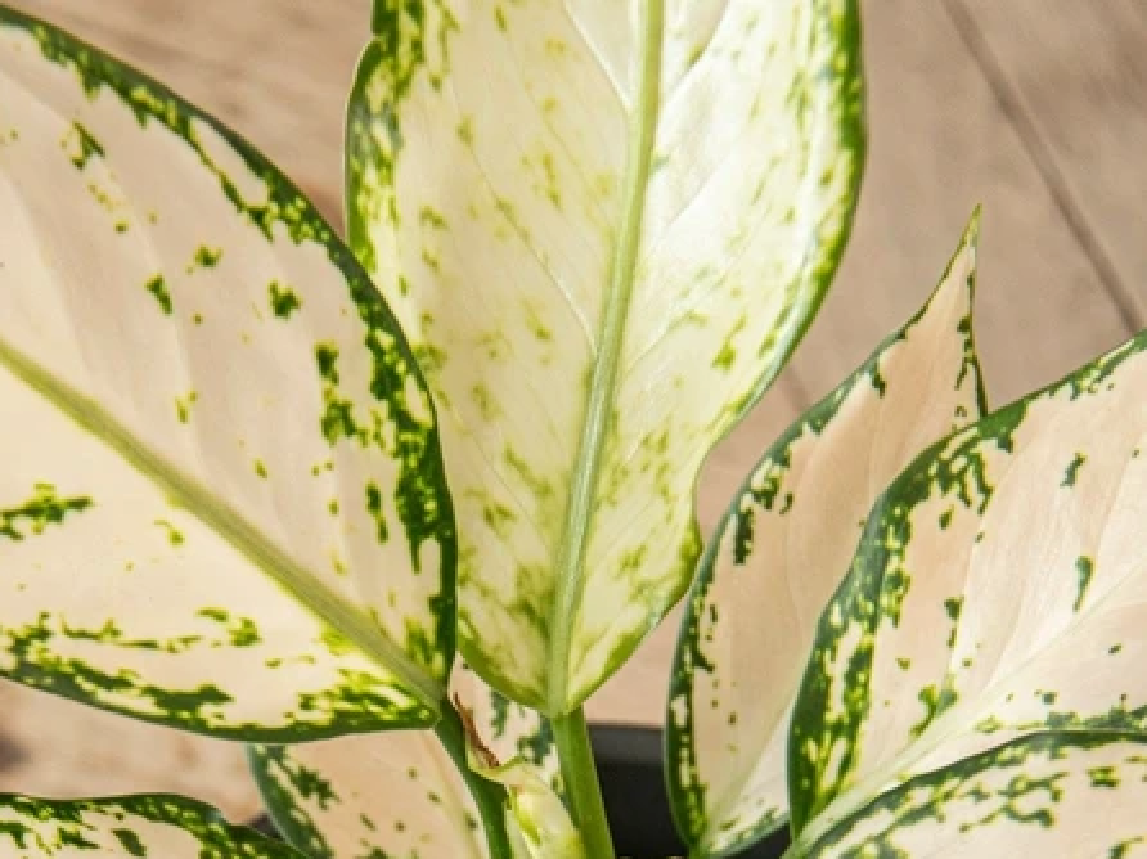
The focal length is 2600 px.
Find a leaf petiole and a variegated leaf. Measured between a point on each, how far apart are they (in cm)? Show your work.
Leaf petiole: at (585, 788), depth ≈ 31.7 cm
Variegated leaf: at (801, 567), depth ≈ 34.4 cm
Offset across the image ≈ 4.2 cm
Depth offset = 34.4 − 31.7 = 2.7 cm
Distance = √(offset across the image² + depth offset²) = √(4.2² + 2.7²) = 5.0 cm
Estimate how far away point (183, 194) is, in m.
0.264
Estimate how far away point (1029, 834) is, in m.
0.269
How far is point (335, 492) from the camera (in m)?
0.280
